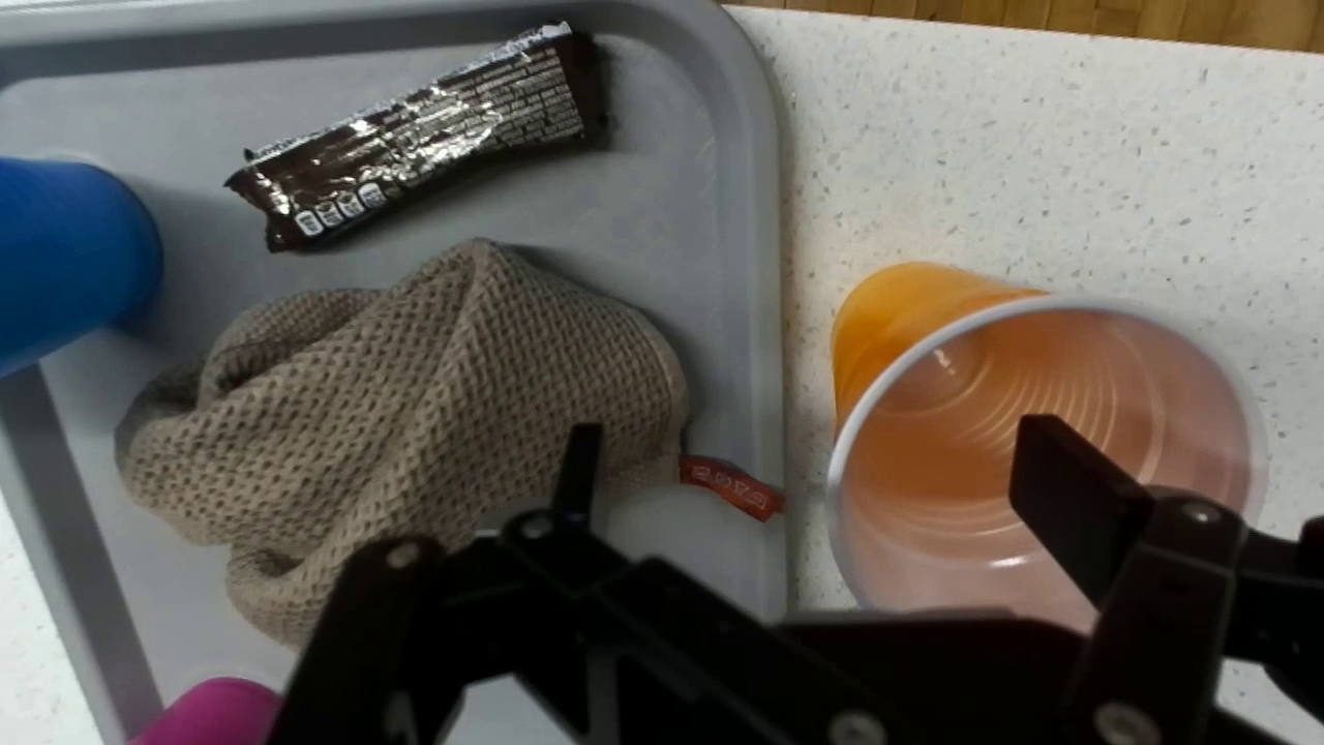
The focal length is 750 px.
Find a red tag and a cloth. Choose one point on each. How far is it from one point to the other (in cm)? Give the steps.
Red tag: at (730, 486), depth ≈ 28.2 cm
Cloth: at (445, 404), depth ≈ 20.8 cm
Gap in the image plane ≈ 9.2 cm
Depth gap = 28.2 − 20.8 = 7.4 cm
Total distance = √(gap in the image plane² + depth gap²) = √(9.2² + 7.4²) = 11.8 cm
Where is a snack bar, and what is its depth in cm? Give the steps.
Position in the image: (419, 140)
Edges: (253, 205), (597, 69)
Apparent size = √((597 − 253)² + (205 − 69)²) = 370 px
Physical size ≈ 12.1 cm
Distance = focal length × physical size / apparent size = 750 × 12.1 / 370 = 24.5 cm
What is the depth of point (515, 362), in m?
0.221
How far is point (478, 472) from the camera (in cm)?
21.9
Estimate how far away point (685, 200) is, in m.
0.260
